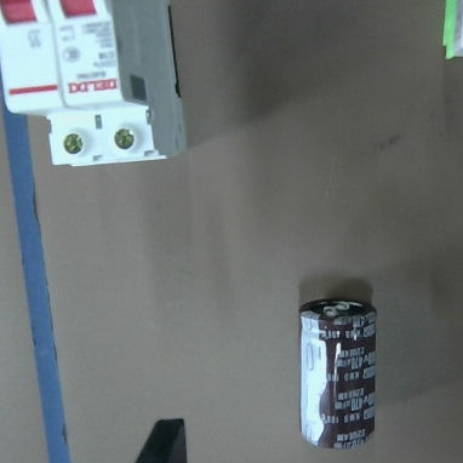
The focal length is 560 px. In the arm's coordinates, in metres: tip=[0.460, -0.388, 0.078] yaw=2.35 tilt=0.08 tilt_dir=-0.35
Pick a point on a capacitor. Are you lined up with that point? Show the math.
Capacitor: at (337, 325)
Spot straight below the gripper: (337, 371)
Offset right in the picture ≈ 0.000 m
Offset up in the picture ≈ 0.017 m
Picture right, in the arm's axes = (cos(yaw), sin(yaw)) = (cos(2.35), sin(2.35)) = (-0.703, 0.711)
Picture up, in the arm's axes = (-sin(yaw), cos(yaw)) = (-0.711, -0.703)
Move = offset right × picture right + offset up × picture up = 0.000 × (-0.703, 0.711) + 0.017 × (-0.711, -0.703) = (-0.012, -0.012) m
Target = tip + move = (0.460, -0.388) + (-0.012, -0.012) = (0.448, -0.400) m
Distance to move = √((-0.012)² + (-0.012)²) = 0.017 m
Lined up (within 0.02 m)? 0.017 < 0.02, so yes
